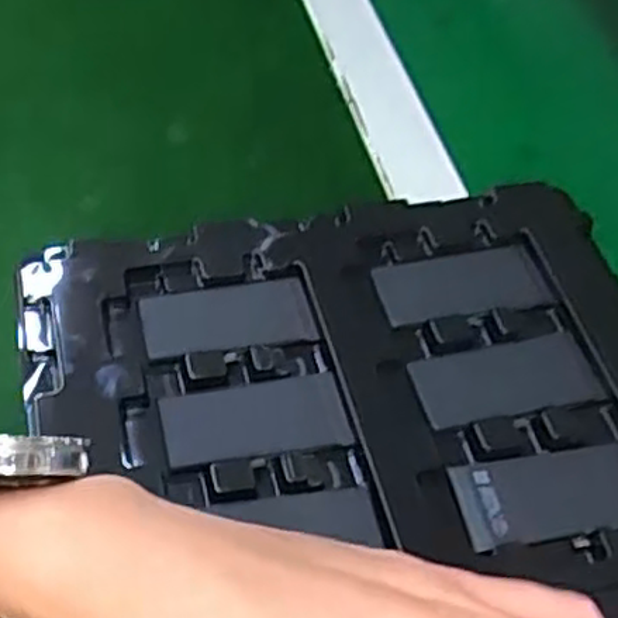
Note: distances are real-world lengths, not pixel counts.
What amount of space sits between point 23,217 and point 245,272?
12.1 centimetres

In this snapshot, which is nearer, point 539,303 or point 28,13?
point 539,303

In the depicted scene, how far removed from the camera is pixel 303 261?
43.1 centimetres

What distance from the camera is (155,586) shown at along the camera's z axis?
0.216m

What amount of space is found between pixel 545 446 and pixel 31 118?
0.309 meters

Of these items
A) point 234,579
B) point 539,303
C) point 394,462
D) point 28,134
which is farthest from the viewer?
point 28,134

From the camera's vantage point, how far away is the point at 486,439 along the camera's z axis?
1.279ft

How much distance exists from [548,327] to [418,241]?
2.83 inches

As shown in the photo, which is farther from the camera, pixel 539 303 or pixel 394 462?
pixel 539 303

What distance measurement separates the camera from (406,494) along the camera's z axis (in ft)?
1.220

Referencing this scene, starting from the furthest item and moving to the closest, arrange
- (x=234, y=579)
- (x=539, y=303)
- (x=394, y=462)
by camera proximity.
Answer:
(x=539, y=303), (x=394, y=462), (x=234, y=579)

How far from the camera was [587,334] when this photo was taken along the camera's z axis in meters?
0.433

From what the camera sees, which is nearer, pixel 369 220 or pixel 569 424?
pixel 569 424

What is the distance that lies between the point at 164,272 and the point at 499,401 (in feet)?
0.521

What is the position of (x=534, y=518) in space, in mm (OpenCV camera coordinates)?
(87, 83, 370)

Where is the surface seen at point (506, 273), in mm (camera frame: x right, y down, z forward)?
(90, -16, 447)

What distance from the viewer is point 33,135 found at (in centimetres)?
48.4

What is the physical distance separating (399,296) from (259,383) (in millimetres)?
81

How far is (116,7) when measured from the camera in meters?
0.549

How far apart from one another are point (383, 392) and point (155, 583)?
0.653 ft

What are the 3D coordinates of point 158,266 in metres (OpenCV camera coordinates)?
(-0.070, -0.020, 0.423)

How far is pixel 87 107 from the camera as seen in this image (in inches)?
19.45

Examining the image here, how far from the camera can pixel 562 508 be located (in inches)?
14.69
